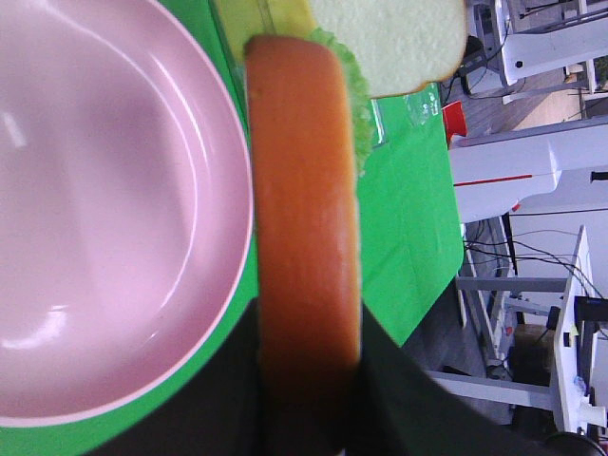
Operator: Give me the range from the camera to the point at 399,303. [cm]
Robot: 53.3 centimetres
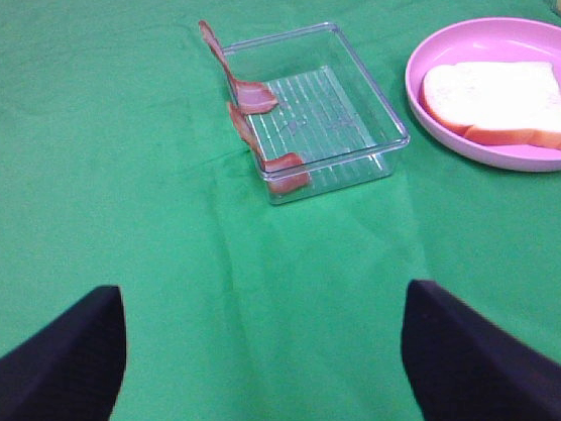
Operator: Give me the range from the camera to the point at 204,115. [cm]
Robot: 52.8 centimetres
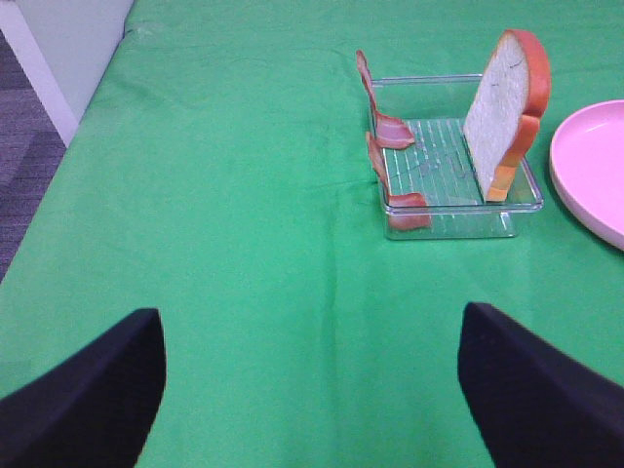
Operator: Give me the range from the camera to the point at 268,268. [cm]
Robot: 42.7 centimetres
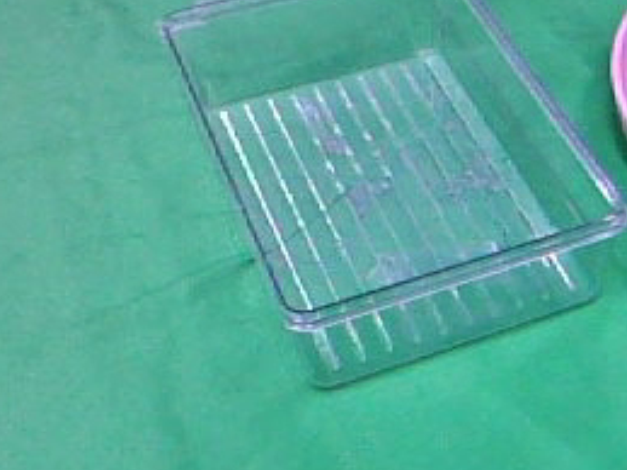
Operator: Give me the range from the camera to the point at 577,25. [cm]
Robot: 58.5 centimetres
